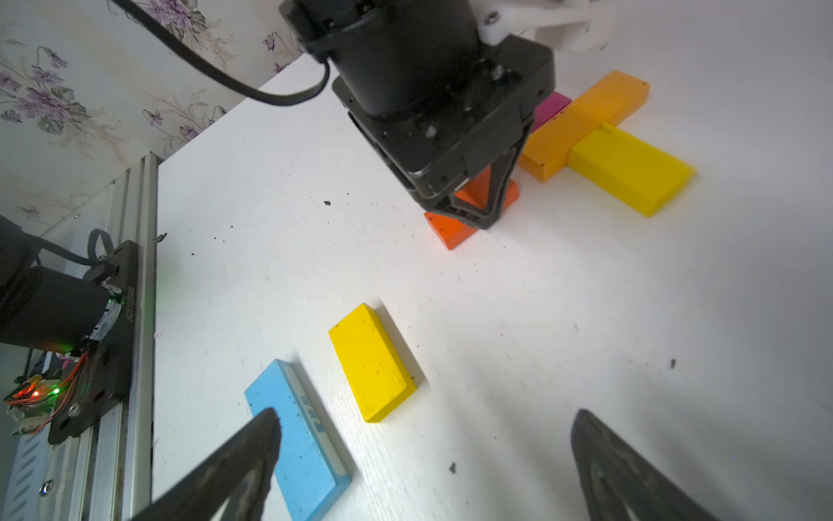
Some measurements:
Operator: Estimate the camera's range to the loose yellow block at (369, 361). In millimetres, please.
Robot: 171 millimetres.
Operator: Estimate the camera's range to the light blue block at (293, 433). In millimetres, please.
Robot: 168 millimetres.
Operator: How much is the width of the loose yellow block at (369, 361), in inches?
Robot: 1.3 inches.
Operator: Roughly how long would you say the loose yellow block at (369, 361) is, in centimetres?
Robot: 6.0 centimetres.
